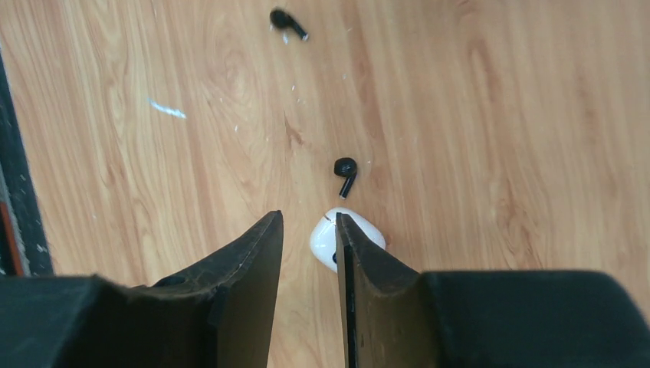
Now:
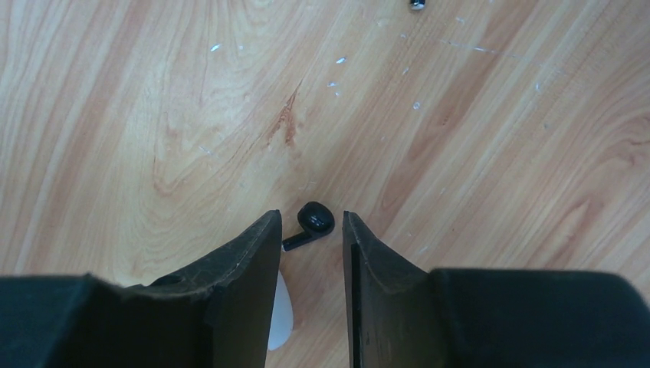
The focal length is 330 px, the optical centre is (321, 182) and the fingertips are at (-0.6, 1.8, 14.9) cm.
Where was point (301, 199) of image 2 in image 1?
[330, 164]
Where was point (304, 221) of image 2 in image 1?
[341, 174]
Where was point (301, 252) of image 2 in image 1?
[354, 192]
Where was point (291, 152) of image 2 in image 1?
[306, 146]
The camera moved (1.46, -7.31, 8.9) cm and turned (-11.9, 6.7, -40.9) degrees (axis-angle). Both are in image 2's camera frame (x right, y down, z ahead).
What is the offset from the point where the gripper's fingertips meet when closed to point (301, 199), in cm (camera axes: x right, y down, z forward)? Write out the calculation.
Same point in image 1: (330, 164)
Lens distortion: small
Without the rotation = (330, 164) rotated by (11.9, -6.7, 40.9) degrees = (328, 96)
Parallax in y = 96 - 199 = -103 px
Pixels from centre = 96 - 182 = -86 px
Depth = (focal length · move down - pixels from centre · move ahead) / parallax = (330 · (-7.31) - (-86) · 8.9) / (-103) = (-2412.3 - (-765.4)) / (-103) = -1646.9 / (-103) = 16.0 cm
Right of the camera = (x - centre x) · depth / focal length = (301 - 321) · 16.0 / 330 = -1.0 cm
Down from the camera = (y - centre y) · depth / focal length = (199 - 182) · 16.0 / 330 = 0.8 cm
Offset = (right, down, depth) - fingertips = (-1.0, 0.8, 16.0) - (-0.6, 1.8, 14.9) = (-0.4, -1.0, 1.1) cm
Is that point where the fingertips would close? maybe
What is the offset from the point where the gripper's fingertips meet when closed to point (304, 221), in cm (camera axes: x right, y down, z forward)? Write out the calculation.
Same point in image 1: (341, 174)
Lens distortion: small
Without the rotation = (341, 174) rotated by (11.9, -6.7, 40.9) degrees = (330, 112)
Parallax in y = 112 - 221 = -109 px
Pixels from centre = 112 - 182 = -70 px
Depth = (focal length · move down - pixels from centre · move ahead) / parallax = (330 · (-7.31) - (-70) · 8.9) / (-109) = (-2412.3 - (-623)) / (-109) = -1789.3 / (-109) = 16.4 cm
Right of the camera = (x - centre x) · depth / focal length = (304 - 321) · 16.4 / 330 = -0.8 cm
Down from the camera = (y - centre y) · depth / focal length = (221 - 182) · 16.4 / 330 = 1.9 cm
Offset = (right, down, depth) - fingertips = (-0.8, 1.9, 16.4) - (-0.6, 1.8, 14.9) = (-0.2, 0.1, 1.5) cm
Is that point where the fingertips would close? maybe
